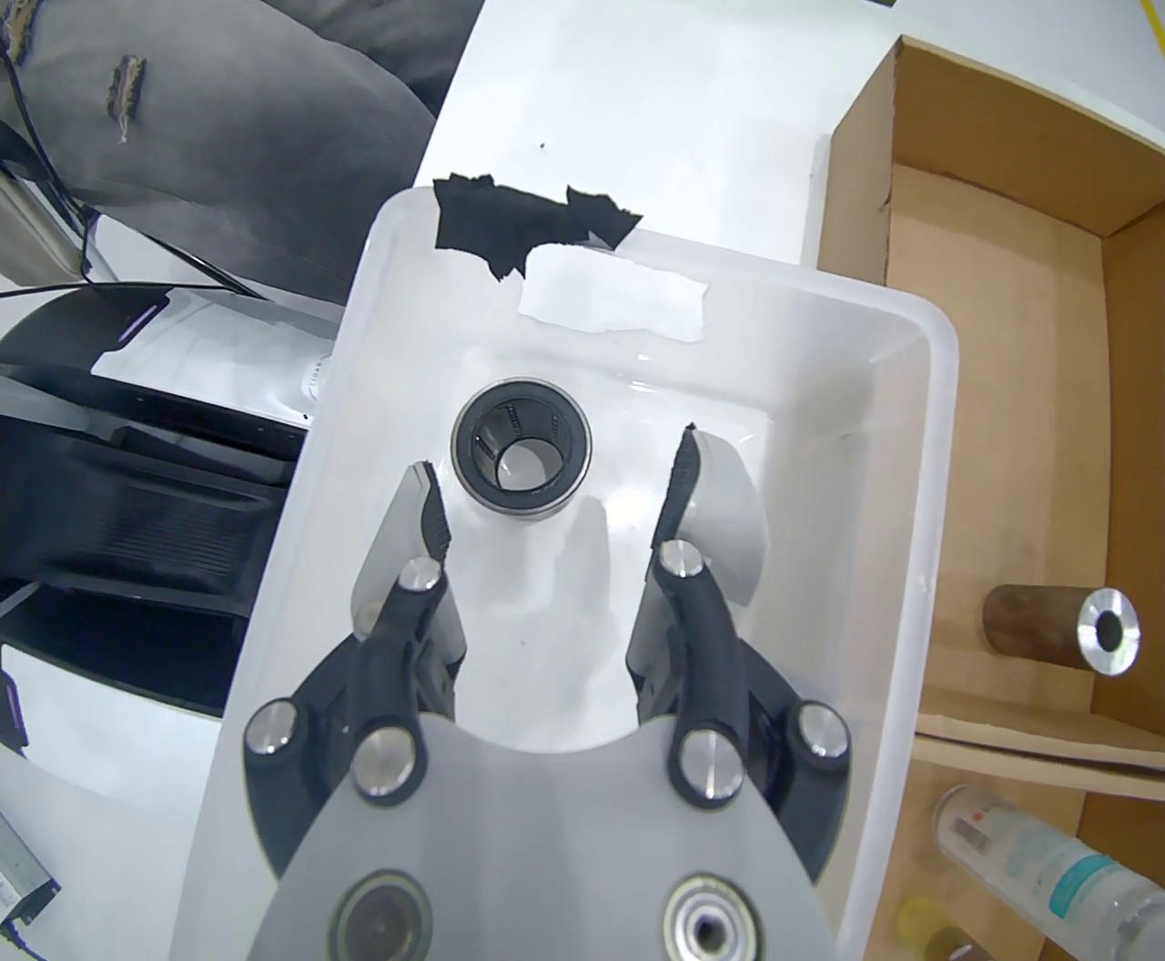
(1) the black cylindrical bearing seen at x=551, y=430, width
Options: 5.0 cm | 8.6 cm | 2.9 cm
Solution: 5.0 cm
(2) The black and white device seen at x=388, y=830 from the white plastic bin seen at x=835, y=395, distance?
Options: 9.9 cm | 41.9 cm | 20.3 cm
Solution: 20.3 cm
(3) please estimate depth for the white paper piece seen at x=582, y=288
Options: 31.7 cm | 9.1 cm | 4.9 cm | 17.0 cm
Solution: 17.0 cm
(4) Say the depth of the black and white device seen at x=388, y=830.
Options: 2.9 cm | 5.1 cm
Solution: 5.1 cm
